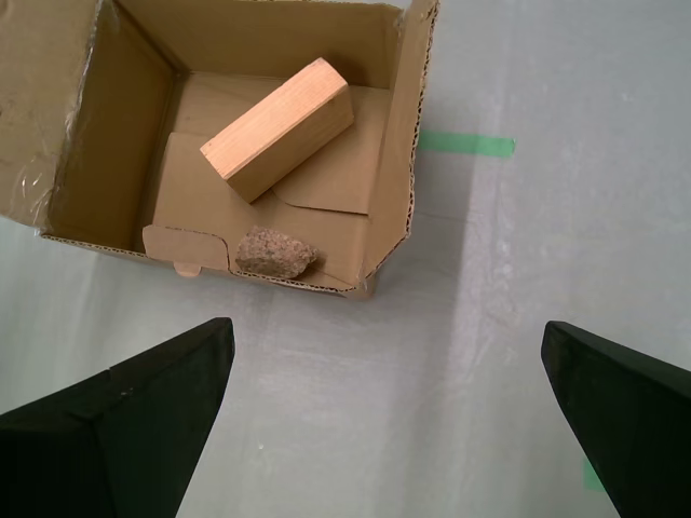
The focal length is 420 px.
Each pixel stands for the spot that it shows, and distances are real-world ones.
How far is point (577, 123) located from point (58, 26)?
1.404ft

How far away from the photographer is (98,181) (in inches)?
13.51

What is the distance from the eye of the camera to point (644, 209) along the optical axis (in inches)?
14.02

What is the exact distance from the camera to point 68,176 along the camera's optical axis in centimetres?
31.2

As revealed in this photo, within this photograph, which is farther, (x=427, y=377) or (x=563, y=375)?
(x=427, y=377)

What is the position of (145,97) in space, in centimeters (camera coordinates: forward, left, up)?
(38.6, 19.2, 15.1)

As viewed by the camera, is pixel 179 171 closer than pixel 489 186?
No

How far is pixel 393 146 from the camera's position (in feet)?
0.791

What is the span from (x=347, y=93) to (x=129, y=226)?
233mm

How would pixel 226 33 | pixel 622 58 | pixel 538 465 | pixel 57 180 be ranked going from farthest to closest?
1. pixel 622 58
2. pixel 226 33
3. pixel 538 465
4. pixel 57 180

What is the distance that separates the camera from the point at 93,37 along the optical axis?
1.050 ft

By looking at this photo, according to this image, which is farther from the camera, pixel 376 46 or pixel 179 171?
pixel 179 171

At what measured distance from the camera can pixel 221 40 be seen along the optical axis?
364 millimetres

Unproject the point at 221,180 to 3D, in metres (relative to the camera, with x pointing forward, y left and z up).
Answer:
(0.395, 0.122, 0.075)

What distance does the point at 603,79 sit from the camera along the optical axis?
0.381 meters

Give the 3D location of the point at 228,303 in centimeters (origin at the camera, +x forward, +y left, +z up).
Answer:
(38.1, 11.2, -3.9)

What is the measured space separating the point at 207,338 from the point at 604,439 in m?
0.085

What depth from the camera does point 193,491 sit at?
353 mm

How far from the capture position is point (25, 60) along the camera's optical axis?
294mm

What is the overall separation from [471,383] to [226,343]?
0.941ft

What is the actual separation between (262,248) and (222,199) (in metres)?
0.077

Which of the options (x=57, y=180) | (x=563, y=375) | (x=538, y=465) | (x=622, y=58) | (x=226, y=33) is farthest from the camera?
(x=622, y=58)

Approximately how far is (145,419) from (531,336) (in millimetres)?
335
